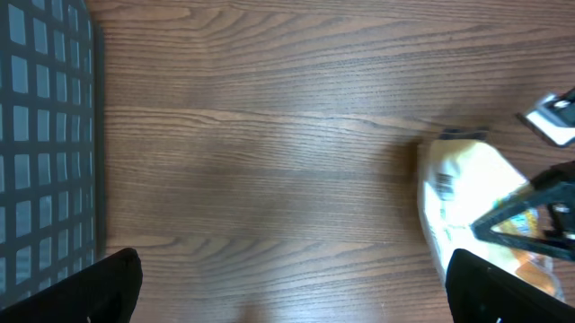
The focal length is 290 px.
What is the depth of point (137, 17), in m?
0.352
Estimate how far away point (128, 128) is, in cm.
35.8
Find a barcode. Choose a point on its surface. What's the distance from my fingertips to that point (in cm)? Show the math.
Where the fingertips would meet: pixel (285, 265), depth ≈ 9.5 cm
Barcode: pixel (444, 179), depth ≈ 27.7 cm
Ahead = object depth - fingertip depth = 27.7 - 9.5 = 18.2 cm
Right of the fingertips ≈ 15.0 cm
Down from the fingertips ≈ -1.7 cm
Total distance = √(ahead² + right² + down²) = √(18.2² + 15.0² + (-1.7)²) = 23.6 cm
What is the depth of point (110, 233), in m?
0.364
